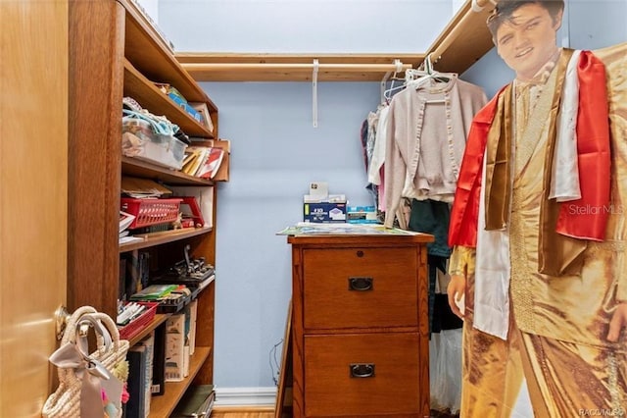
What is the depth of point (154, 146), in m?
0.989
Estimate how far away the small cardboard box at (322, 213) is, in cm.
174.0
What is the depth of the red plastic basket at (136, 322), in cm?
99.3
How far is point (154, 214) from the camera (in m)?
1.083
